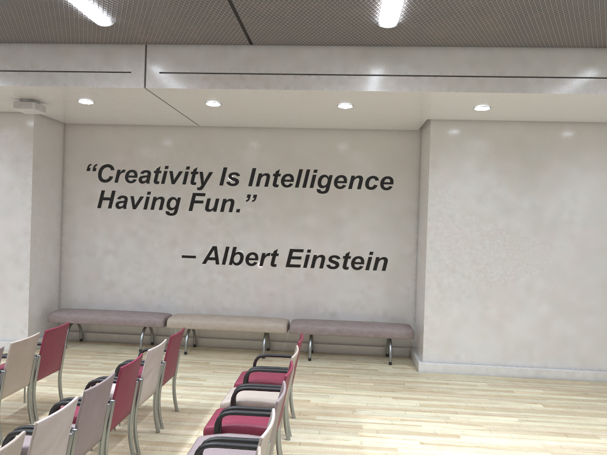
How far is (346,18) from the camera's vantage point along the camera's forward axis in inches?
200

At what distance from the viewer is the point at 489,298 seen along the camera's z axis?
286 inches

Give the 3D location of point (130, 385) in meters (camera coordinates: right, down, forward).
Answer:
(-1.37, 1.26, 4.18)

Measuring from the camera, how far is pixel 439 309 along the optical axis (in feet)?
24.0

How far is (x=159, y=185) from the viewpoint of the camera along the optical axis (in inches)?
332

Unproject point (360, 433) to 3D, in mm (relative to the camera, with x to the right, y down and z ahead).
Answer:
(552, 1984, 5075)

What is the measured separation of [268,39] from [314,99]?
3.03 ft

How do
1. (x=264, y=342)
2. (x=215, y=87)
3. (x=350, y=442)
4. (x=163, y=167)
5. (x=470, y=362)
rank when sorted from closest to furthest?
(x=350, y=442), (x=215, y=87), (x=470, y=362), (x=264, y=342), (x=163, y=167)

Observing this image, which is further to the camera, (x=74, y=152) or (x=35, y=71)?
(x=74, y=152)

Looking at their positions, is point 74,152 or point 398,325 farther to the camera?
point 74,152

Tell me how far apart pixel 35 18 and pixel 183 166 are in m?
3.40

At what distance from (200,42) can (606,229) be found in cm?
582

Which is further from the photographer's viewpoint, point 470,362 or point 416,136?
point 416,136

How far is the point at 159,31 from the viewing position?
557cm

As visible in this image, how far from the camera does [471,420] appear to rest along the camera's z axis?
5.52m

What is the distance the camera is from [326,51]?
5.86m

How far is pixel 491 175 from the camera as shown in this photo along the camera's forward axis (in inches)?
285

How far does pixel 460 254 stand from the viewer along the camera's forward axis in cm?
728

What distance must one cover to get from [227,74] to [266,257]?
3.26 metres

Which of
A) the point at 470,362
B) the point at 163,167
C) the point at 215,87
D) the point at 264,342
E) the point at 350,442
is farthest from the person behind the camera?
the point at 163,167

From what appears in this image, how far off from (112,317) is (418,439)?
499cm

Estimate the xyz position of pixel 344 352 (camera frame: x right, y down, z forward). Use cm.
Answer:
(63, 195, 819)

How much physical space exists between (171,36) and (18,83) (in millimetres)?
1963
